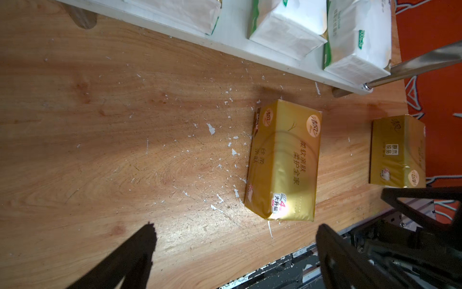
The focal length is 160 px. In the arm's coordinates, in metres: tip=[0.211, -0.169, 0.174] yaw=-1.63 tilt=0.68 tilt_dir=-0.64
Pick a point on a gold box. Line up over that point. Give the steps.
Gold box: at (282, 160)
Where the gripper would land: (190, 185)
Offset right in the image ≈ 0.111 m
Offset up in the image ≈ 0.035 m
Image right, in the arm's axes = (cos(yaw), sin(yaw)) = (cos(-1.63), sin(-1.63)) = (-0.059, -0.998)
Image up, in the arm's axes = (-sin(yaw), cos(yaw)) = (0.998, -0.059)
Move = offset right * image right + offset up * image up = 0.111 * (-0.059, -0.998) + 0.035 * (0.998, -0.059) = (0.028, -0.113) m
Goal = tip + move = (0.211, -0.169) + (0.028, -0.113) = (0.239, -0.282) m
Length of the move = sqrt(0.028^2 + (-0.113)^2) = 0.116 m
Lined up before moving (within 0.02 m)? 0.116 >= 0.02, so no
